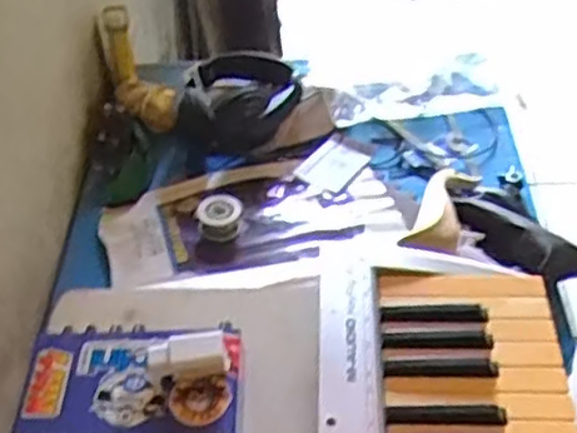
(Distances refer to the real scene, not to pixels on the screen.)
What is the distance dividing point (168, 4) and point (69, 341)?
104.9 cm

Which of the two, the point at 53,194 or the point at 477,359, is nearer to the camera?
the point at 477,359

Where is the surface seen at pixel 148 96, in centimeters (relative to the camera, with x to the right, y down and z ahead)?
(-20.0, -17.1, 116.5)

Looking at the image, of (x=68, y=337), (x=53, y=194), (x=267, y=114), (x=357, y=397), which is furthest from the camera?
(x=267, y=114)

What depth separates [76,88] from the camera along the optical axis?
1086 mm

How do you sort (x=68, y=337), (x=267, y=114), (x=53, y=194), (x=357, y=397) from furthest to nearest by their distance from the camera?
1. (x=267, y=114)
2. (x=53, y=194)
3. (x=68, y=337)
4. (x=357, y=397)

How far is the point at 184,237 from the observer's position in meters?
1.00

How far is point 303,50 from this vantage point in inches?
106.43

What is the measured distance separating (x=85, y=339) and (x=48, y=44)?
1.571 feet

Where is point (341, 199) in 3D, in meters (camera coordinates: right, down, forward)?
(0.067, -0.021, 1.044)

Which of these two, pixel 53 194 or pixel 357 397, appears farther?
pixel 53 194

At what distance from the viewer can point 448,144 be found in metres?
1.11

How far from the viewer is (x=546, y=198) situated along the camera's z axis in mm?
1648

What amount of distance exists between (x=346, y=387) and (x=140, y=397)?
159 mm

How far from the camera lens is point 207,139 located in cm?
107.6

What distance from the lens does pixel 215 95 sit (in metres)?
1.12

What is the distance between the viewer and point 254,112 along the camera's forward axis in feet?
3.55

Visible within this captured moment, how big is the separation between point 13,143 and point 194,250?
0.26m

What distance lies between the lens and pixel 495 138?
1104mm

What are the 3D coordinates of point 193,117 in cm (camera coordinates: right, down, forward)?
(-12.4, -13.0, 106.2)

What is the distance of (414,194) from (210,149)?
274 mm

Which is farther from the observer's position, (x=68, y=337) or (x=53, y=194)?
(x=53, y=194)

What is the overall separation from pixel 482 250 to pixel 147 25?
0.80m
